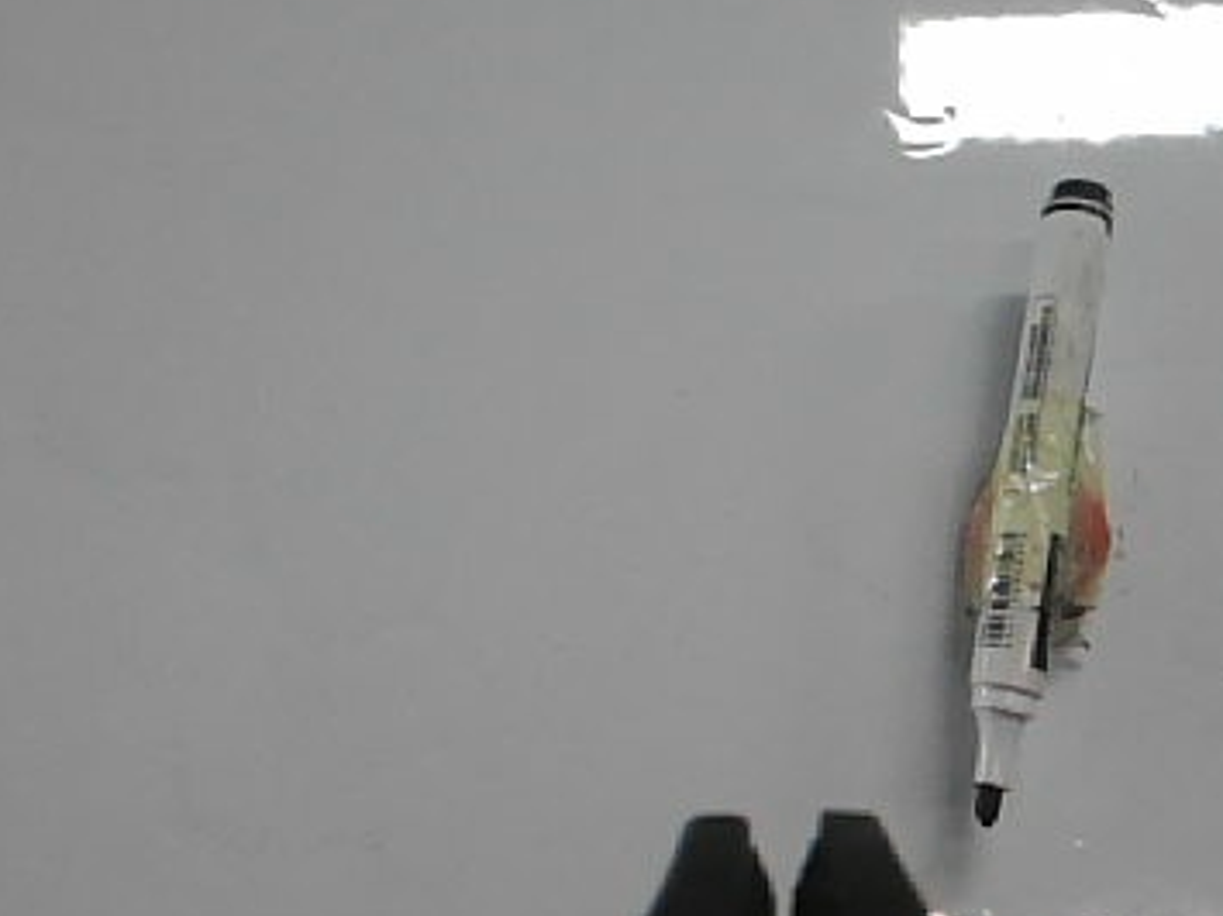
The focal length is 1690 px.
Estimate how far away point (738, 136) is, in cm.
39.7
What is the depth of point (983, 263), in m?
0.386
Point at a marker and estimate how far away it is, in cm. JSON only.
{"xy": [1035, 470], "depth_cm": 34.3}
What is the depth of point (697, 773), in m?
0.342
